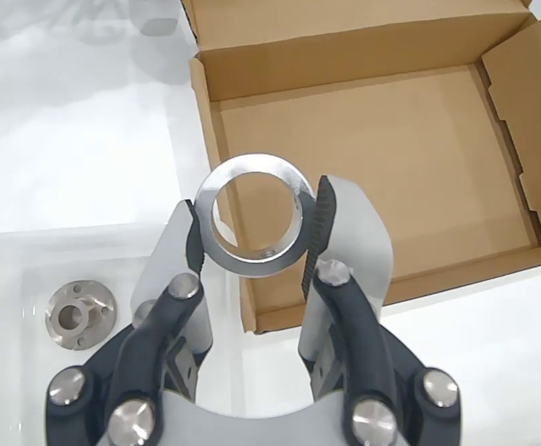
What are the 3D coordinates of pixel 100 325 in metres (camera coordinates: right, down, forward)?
(-0.141, 0.086, 0.270)

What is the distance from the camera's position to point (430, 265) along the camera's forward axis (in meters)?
0.30

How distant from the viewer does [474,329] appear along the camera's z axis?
29.8cm

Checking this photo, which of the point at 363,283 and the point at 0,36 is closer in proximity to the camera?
the point at 363,283

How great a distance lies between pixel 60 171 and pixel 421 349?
363mm

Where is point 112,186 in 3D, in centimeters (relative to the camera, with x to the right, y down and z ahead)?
(-14.7, -2.9, 29.2)

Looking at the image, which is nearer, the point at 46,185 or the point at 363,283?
the point at 363,283

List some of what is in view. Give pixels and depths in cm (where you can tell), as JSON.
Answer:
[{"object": "silver metal ring", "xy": [256, 216]}, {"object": "flanged metal hub", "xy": [81, 315], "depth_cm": 26.5}]

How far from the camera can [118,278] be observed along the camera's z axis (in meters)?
0.28

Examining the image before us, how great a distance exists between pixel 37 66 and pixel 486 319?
49.9 centimetres

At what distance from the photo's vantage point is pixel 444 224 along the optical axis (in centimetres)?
30.8

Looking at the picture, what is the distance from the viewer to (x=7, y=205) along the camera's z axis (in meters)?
0.28

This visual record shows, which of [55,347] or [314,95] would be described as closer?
[55,347]

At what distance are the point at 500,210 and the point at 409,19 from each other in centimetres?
20.3

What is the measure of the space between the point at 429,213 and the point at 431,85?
5.44 inches

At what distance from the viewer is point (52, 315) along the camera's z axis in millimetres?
258

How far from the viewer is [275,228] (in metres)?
0.29

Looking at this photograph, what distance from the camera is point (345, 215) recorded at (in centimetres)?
9.9
